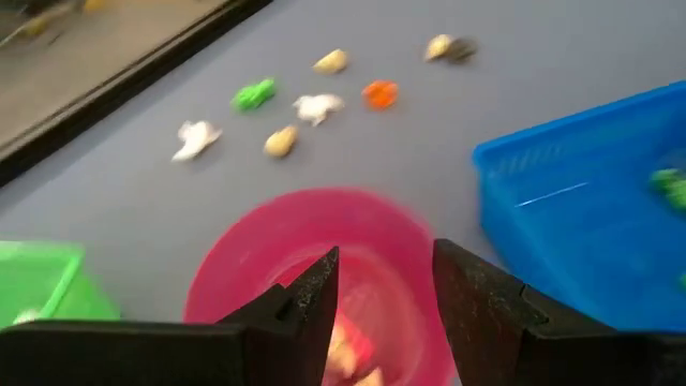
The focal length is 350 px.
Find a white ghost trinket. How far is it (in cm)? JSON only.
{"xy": [315, 106], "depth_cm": 27.5}
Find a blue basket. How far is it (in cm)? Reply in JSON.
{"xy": [586, 231], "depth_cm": 20.1}
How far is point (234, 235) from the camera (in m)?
0.170
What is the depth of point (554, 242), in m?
0.199
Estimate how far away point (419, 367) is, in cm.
16.4
